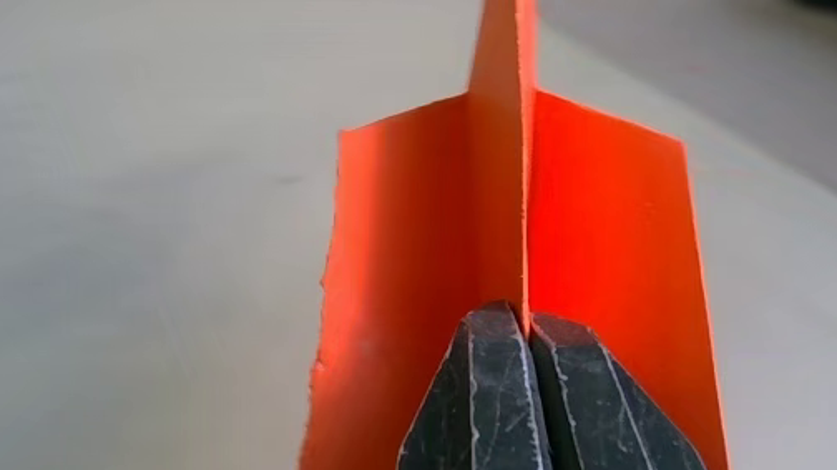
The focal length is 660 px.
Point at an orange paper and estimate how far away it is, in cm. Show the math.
Location: (587, 228)
Edges: (336, 212), (690, 197)
Span in pixels = sqrt((690 - 336)^2 + (212 - 197)^2) = 354 px
True span ≈ 7.0 cm
Distance = focal length * true span / span in pixels = 660 * 7.0 / 354 = 13.1 cm
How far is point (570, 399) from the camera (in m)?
0.070
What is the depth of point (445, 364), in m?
0.077
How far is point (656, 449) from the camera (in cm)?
6.6
